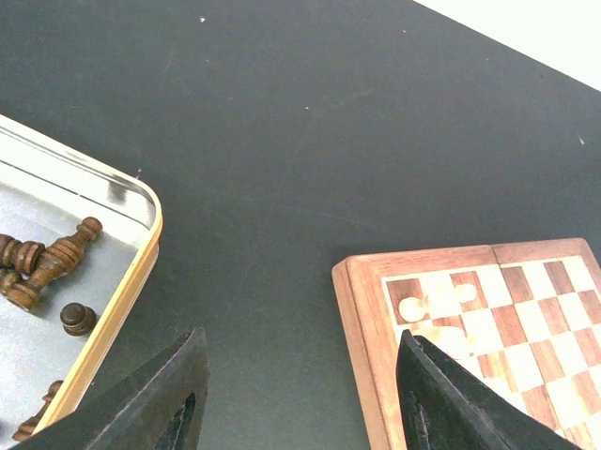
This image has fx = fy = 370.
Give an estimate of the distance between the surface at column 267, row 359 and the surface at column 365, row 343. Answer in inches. Approx. 2.5 in.
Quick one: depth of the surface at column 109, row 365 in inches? Approx. 7.8 in.
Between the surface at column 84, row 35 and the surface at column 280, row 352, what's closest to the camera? The surface at column 280, row 352.
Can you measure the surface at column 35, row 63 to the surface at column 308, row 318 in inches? Approx. 10.1 in.
